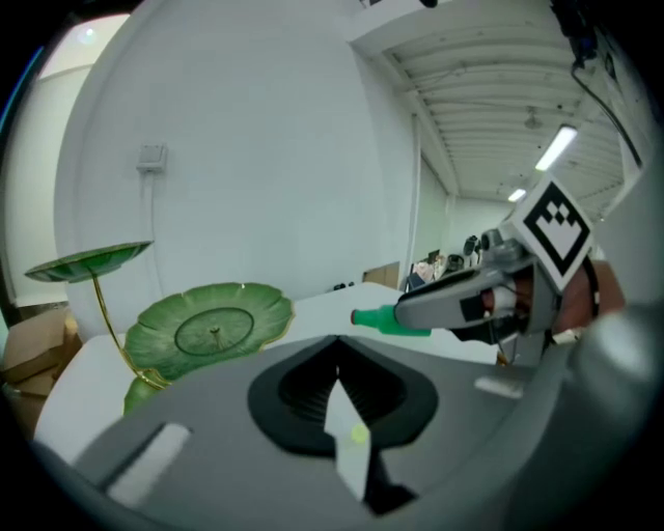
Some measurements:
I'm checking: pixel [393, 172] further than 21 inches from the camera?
Yes

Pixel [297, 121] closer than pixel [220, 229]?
No

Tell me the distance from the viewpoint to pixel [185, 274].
16.0 inches

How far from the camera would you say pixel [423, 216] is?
100.8 inches

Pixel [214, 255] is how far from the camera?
18.4 inches

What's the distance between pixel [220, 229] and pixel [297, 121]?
22.2 inches

